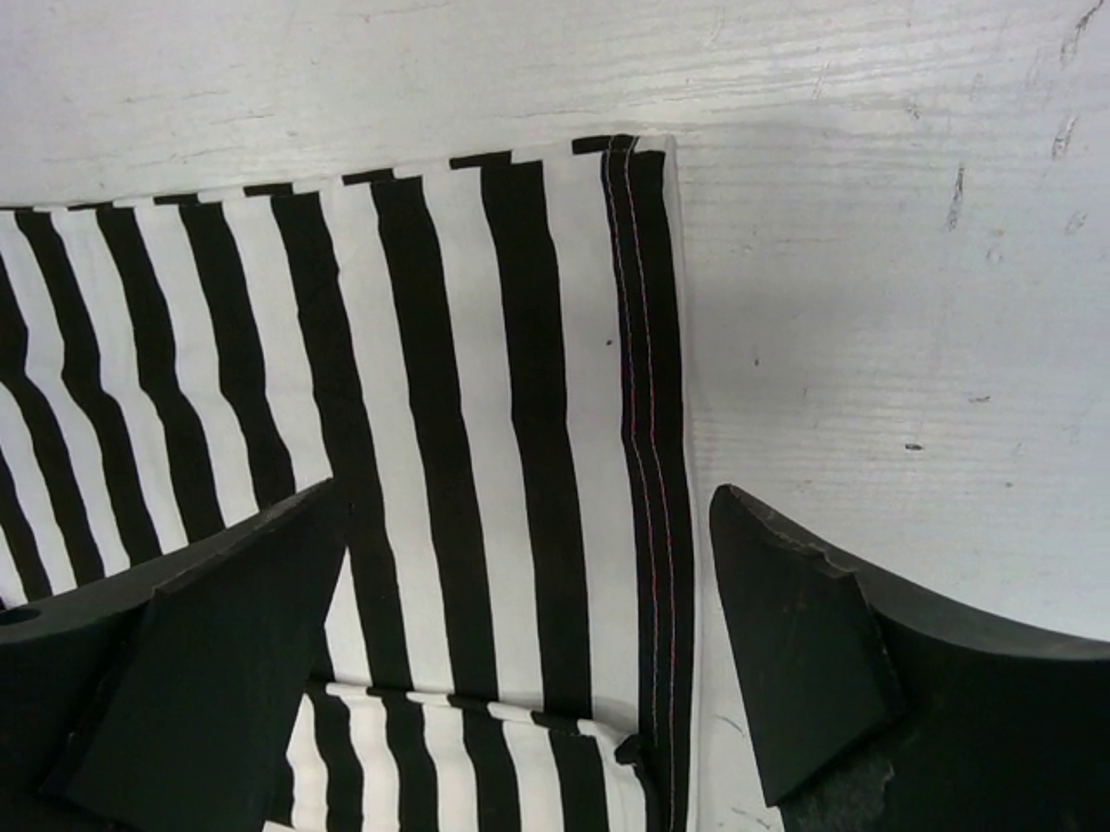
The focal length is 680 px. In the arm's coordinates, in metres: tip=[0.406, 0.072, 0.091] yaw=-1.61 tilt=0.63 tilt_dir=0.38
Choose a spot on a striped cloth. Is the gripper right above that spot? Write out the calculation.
Striped cloth: at (441, 337)
Going straight down, the gripper lands at: (603, 406)
Gap right in the picture: about -0.056 m
Gap up in the picture: about 0.019 m
Picture right, in the arm's axes = (cos(yaw), sin(yaw)) = (cos(-1.61), sin(-1.61)) = (-0.039, -0.999)
Picture up, in the arm's axes = (-sin(yaw), cos(yaw)) = (0.999, -0.039)
Move = gap right * picture right + gap up * picture up = -0.056 * (-0.039, -0.999) + 0.019 * (0.999, -0.039) = (0.021, 0.055) m
Target = tip + move = (0.406, 0.072) + (0.021, 0.055) = (0.427, 0.127) m
Distance to move = sqrt(0.021^2 + 0.055^2) = 0.059 m
Lined up (within 0.02 m)? 0.059 >= 0.02, so no
